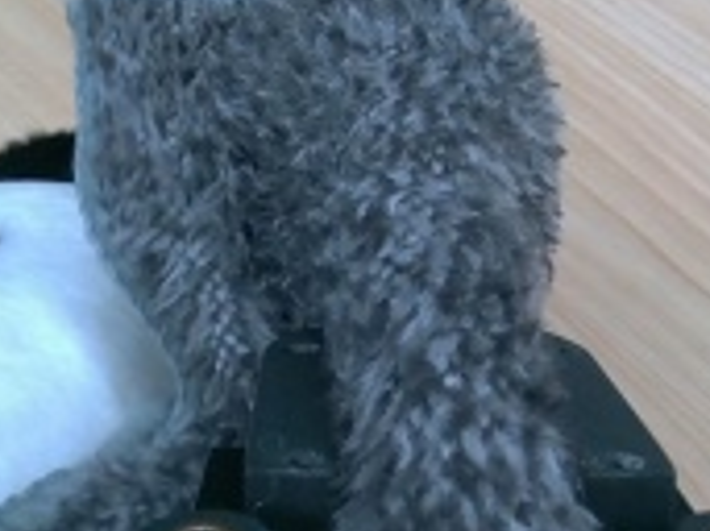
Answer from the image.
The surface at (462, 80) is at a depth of 109 mm.
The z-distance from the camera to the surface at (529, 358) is 85 mm.
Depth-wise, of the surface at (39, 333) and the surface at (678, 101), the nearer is the surface at (39, 333).
